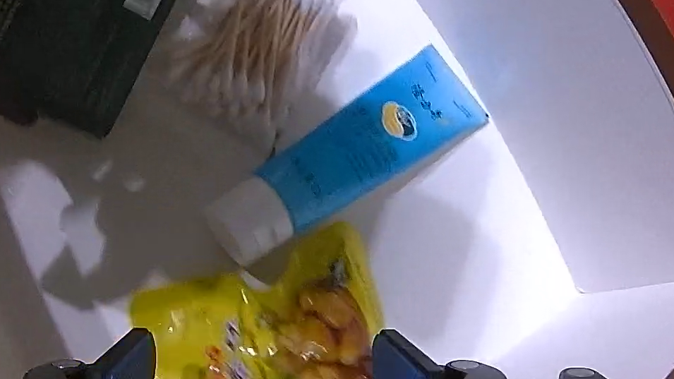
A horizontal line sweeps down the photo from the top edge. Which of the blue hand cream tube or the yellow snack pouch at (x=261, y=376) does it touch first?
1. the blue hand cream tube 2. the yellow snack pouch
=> 1. the blue hand cream tube
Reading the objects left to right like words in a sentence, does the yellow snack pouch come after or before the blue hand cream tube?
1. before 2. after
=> 1. before
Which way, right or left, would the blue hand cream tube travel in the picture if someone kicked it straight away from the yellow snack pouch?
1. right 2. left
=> 1. right
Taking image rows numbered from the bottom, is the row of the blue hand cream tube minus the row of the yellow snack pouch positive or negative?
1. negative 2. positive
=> 2. positive
